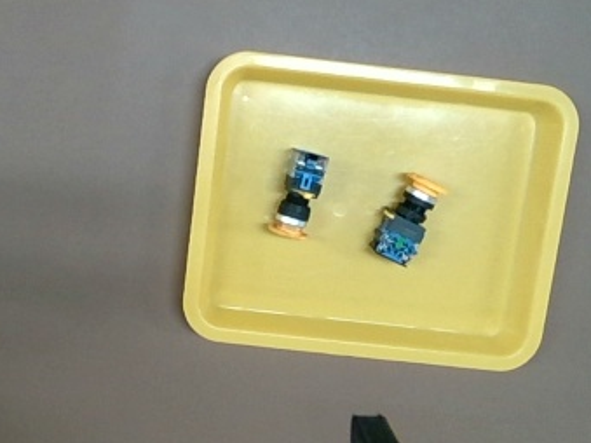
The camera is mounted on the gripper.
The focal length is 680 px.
**Question:** Give me the depth of the yellow tray. (Unit: millimeters) No need to be exact. Return JSON.
**Answer:** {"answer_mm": 625}

**Question:** I'm about to grab the yellow tray. How wide is it? (Unit: millimeters) No need to be exact. Return JSON.
**Answer:** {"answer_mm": 334}

